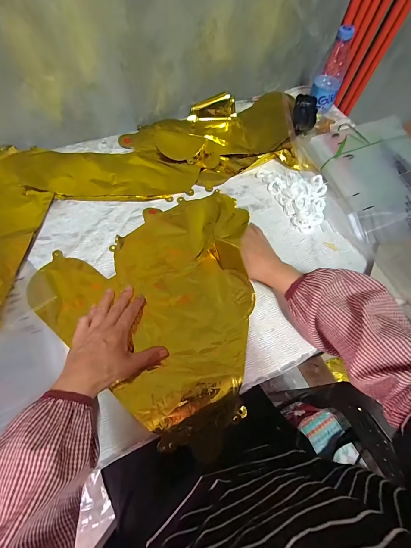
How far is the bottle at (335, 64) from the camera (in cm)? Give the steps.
Edge pixels: (353, 25), (318, 113)
True span ≈ 22.3 cm
Span in the image = √((353 − 318)² + (113 − 25)²) = 95 px
Focal length ≈ 260 px
Distance from the camera = focal length × true span ÷ span in the image = 260 × 22.3 ÷ 95 = 61.0 cm
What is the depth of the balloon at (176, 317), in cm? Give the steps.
Edge pixels: (213, 192), (212, 461)
True span ≈ 42.5 cm
Span in the image = √((213 − 212)² + (461 − 192)²) = 269 px
Distance from the camera = focal length × true span ÷ span in the image = 260 × 42.5 ÷ 269 = 41.1 cm
